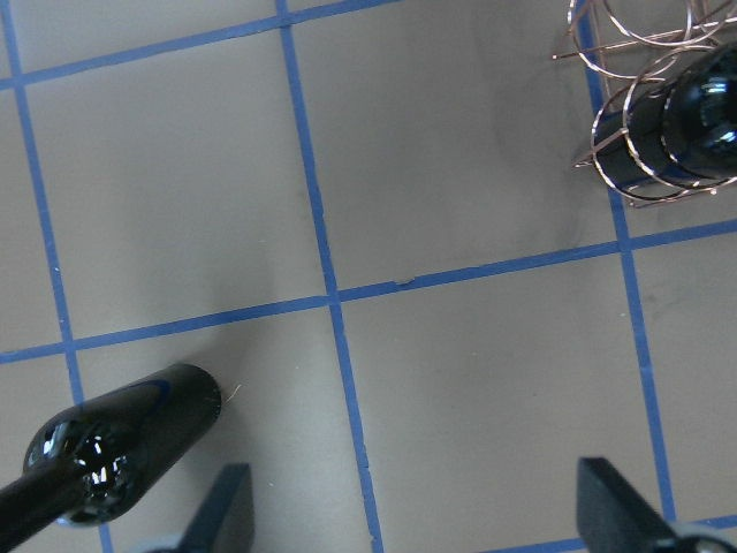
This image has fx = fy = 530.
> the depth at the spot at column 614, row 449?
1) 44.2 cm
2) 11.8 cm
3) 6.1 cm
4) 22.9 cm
1
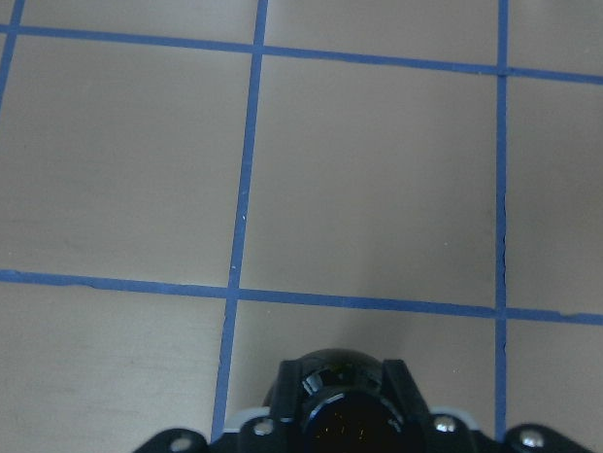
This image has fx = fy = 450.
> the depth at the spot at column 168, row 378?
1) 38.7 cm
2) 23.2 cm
1
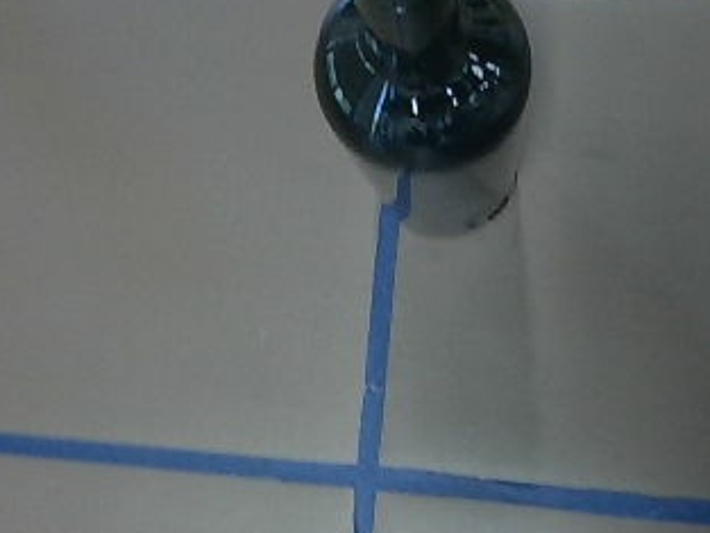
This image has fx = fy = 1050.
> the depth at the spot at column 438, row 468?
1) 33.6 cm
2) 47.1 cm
2
